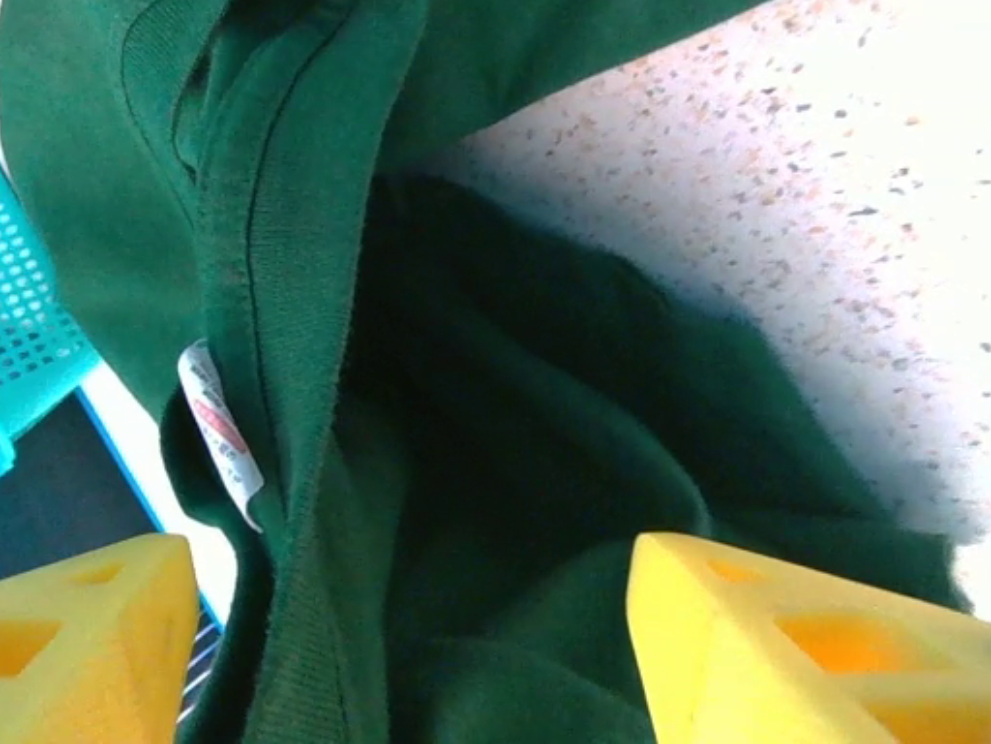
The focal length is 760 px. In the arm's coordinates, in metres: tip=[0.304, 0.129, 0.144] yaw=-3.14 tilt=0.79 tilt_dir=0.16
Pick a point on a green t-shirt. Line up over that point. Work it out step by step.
Green t-shirt: at (552, 396)
Spot straight below the gripper: (818, 209)
Error right in the picture ≈ -0.044 m
Error up in the picture ≈ -0.062 m
Picture right, in the arm's axes = (cos(yaw), sin(yaw)) = (cos(-3.14), sin(-3.14)) = (-1.000, -0.002)
Picture up, in the arm's axes = (-sin(yaw), cos(yaw)) = (0.002, -1.000)
Move = error right × picture right + error up × picture up = -0.044 × (-1.000, -0.002) + (-0.062) × (0.002, -1.000) = (0.044, 0.062) m
Target = tip + move = (0.304, 0.129) + (0.044, 0.062) = (0.348, 0.191) m
Distance to move = √(0.044² + 0.062²) = 0.076 m
Lined up to begin with (within 0.02 m)? 0.076 ≥ 0.02, so no
